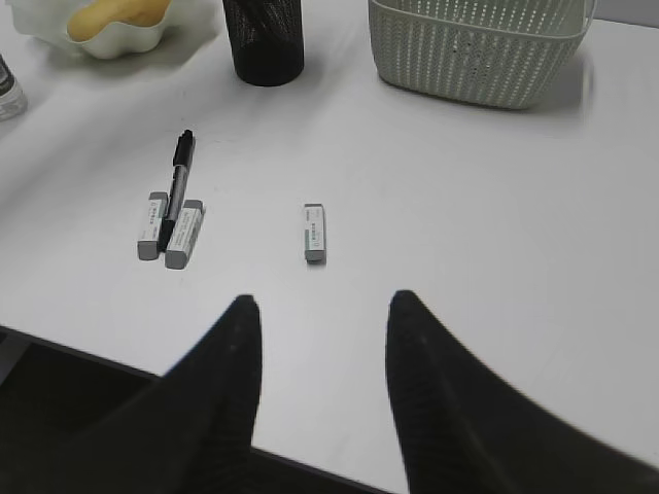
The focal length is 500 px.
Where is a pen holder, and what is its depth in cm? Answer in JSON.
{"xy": [267, 41], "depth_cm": 47.5}
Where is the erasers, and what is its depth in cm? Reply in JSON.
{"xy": [151, 225], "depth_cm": 39.0}
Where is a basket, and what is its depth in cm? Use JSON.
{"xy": [478, 53], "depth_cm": 43.2}
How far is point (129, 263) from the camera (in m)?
0.383
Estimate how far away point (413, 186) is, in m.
0.430
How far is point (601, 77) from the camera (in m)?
0.515
